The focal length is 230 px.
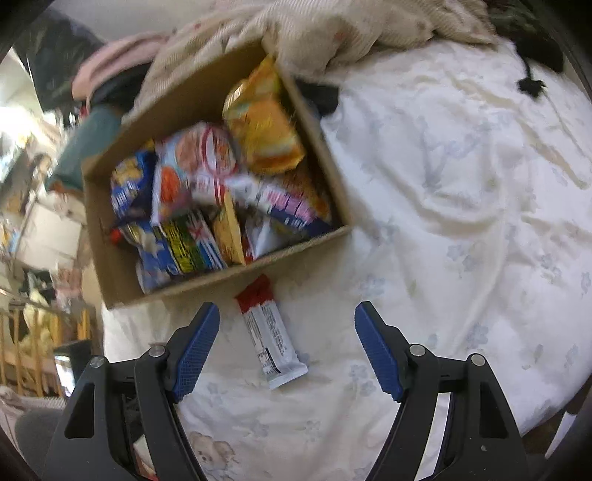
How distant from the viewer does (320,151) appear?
13.2 centimetres

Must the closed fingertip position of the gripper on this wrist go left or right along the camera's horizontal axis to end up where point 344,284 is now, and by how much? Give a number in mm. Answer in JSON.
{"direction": "right", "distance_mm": 51}

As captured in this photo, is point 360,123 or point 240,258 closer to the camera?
point 240,258

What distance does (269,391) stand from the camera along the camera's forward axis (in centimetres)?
18.6

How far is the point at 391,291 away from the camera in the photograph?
177 mm

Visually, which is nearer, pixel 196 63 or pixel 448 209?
pixel 448 209

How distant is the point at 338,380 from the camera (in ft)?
0.550

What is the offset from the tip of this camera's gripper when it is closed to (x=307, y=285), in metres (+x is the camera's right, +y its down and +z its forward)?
(0.018, 0.000, 0.082)

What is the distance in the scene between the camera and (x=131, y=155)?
0.223 meters

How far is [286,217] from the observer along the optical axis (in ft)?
0.538

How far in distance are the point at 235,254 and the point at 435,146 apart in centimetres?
23.1

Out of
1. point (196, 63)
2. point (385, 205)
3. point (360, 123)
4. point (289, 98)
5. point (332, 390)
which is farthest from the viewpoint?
point (196, 63)

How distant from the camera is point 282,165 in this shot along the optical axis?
161 millimetres

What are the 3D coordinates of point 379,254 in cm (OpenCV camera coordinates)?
(8.2, 0.7, 19.0)

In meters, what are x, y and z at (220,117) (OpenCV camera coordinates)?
(-0.079, -0.154, 0.235)

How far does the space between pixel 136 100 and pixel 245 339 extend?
0.923 metres

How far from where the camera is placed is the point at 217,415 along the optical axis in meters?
0.193

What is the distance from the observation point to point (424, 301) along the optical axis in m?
0.160

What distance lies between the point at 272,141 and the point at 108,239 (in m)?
0.248

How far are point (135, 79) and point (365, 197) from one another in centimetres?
96.4

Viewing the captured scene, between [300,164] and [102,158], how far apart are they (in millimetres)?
242

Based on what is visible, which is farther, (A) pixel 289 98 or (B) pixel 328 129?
(B) pixel 328 129

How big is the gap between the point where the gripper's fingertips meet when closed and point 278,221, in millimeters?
68

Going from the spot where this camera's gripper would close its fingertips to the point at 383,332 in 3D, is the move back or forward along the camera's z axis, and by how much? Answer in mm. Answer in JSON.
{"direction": "back", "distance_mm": 46}

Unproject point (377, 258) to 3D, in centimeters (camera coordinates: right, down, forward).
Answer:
(8.0, 1.1, 19.0)

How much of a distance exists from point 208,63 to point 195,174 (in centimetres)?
10.9

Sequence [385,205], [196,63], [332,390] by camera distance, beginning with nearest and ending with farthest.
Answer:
[332,390], [385,205], [196,63]
